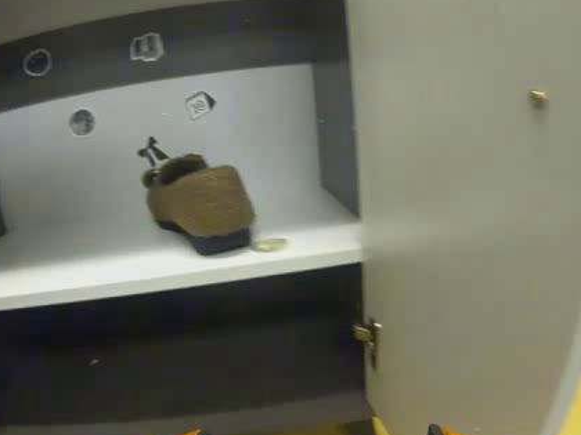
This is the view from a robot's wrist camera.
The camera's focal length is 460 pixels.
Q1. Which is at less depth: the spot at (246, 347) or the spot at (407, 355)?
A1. spot at (407, 355)

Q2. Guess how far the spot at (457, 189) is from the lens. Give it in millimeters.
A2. 226

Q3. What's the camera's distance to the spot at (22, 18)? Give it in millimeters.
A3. 512

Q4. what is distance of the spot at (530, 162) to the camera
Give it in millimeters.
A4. 165

